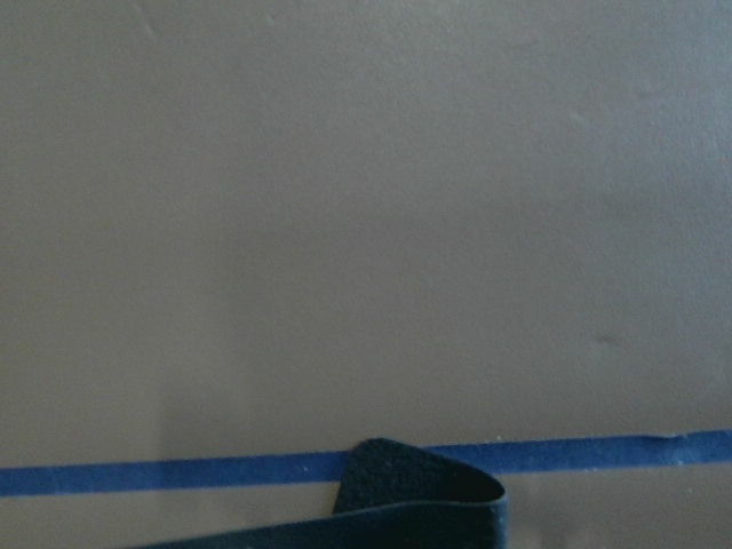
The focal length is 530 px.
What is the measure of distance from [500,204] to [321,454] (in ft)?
0.338

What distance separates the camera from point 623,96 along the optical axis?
6.86 inches

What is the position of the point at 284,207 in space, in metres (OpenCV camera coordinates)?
(-0.029, -0.023, 0.183)

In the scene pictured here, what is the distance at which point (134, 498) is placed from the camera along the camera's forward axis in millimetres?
184

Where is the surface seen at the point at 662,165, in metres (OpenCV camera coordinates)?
(0.096, -0.035, 0.172)

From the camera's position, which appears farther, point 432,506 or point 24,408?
point 24,408

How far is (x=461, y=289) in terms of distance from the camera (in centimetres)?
17.6

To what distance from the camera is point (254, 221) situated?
184 millimetres

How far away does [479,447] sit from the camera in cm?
17.3

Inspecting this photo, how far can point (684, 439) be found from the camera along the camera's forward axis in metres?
0.167

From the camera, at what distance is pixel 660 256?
170 millimetres

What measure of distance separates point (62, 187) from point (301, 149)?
3.50 inches

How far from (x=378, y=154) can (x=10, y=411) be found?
16.0cm

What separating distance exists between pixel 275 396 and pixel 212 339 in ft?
0.097

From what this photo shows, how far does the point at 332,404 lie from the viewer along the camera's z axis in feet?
0.585

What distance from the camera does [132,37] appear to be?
0.629ft

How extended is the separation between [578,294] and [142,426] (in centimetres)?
15.5

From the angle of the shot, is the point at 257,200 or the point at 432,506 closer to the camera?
the point at 432,506

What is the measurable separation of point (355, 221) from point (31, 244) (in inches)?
4.67

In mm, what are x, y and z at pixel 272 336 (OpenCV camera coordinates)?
(-33, 22, 182)
